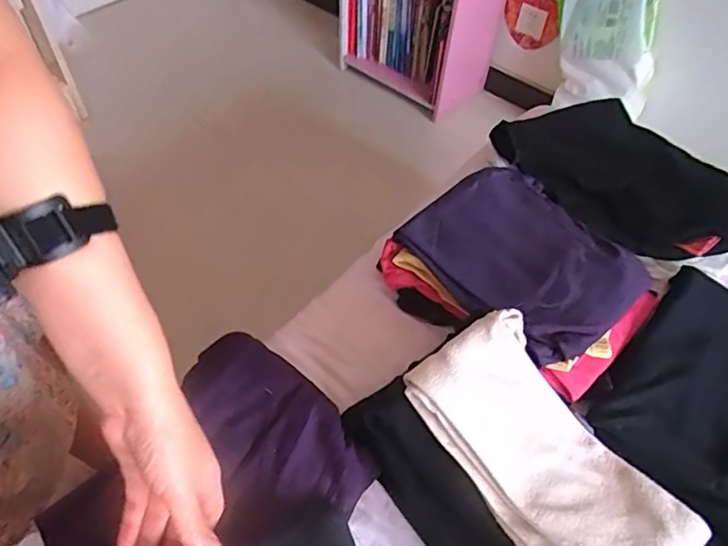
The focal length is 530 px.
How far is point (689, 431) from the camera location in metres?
0.527

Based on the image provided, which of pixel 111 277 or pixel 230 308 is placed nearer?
pixel 111 277

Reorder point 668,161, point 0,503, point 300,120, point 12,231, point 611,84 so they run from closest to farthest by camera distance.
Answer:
point 12,231 < point 0,503 < point 668,161 < point 611,84 < point 300,120

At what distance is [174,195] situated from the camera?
2.096m

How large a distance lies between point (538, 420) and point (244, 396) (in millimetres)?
274

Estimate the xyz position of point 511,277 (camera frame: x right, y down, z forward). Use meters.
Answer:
(0.158, 0.004, 0.573)

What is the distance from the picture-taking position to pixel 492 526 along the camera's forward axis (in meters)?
0.436

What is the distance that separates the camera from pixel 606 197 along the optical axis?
690 millimetres

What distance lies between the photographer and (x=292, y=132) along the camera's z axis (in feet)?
6.378

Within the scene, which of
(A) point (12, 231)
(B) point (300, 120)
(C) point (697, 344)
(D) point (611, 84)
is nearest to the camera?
(A) point (12, 231)

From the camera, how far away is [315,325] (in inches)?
24.08

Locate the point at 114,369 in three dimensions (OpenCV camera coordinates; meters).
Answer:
(-0.167, 0.064, 0.359)

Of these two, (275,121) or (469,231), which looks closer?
(469,231)

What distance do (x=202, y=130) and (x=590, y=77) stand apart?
1415mm

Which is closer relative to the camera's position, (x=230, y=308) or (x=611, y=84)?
(x=611, y=84)

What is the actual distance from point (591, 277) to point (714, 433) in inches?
7.33

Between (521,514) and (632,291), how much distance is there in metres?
0.285

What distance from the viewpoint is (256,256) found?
206.5 centimetres

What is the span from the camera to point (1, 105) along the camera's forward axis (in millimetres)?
307

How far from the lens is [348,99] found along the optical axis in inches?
73.78

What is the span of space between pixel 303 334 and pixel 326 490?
0.578 ft

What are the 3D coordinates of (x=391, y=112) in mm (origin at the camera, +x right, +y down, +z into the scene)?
(92, -539, 1777)

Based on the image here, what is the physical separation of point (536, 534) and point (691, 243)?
17.02 inches
